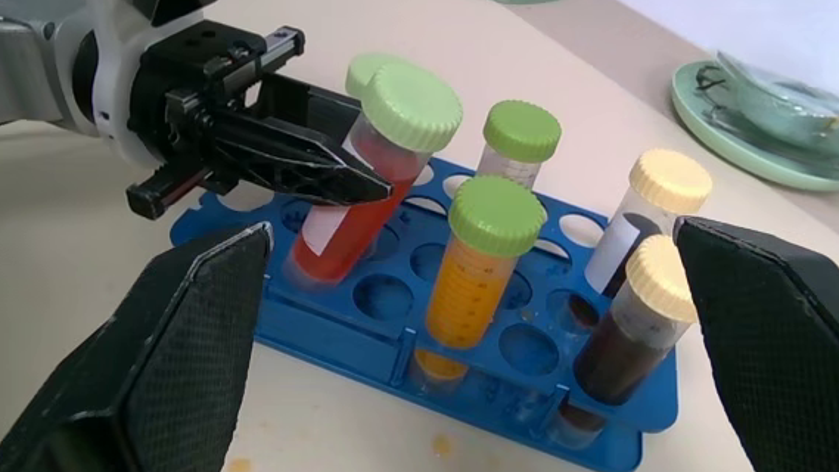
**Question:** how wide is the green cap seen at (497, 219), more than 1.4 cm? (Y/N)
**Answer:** Y

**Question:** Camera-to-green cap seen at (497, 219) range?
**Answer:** 21.0 cm

